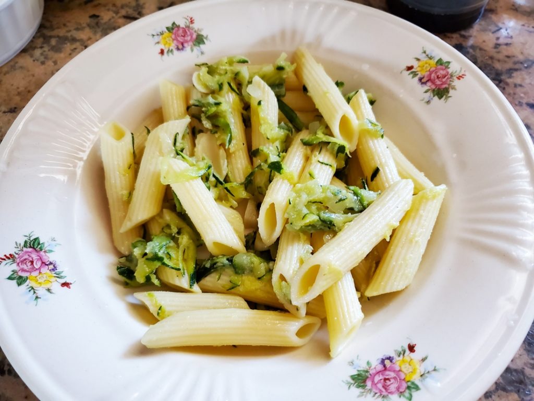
**Question:** How wide is the pile of pasta, so I know how far to open the claw, in mm? Number only.
**Answer:** 109

**Question:** How far does the cooked pasta piece located at (230,329) extend at its longest, in mm? Number only.
**Answer:** 53

**Question:** The cooked pasta piece located at (230,329): how wide, in mm? Number only.
**Answer:** 11

